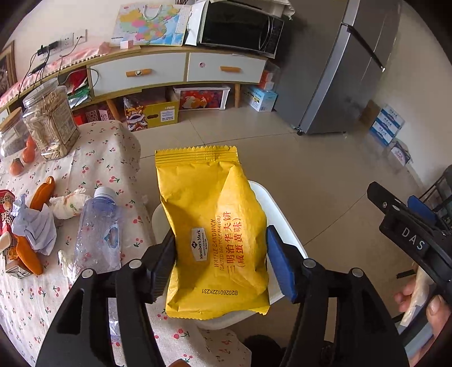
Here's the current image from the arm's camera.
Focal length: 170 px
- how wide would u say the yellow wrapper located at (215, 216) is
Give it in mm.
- 57 mm.
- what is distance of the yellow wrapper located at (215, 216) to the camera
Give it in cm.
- 11.1 cm.
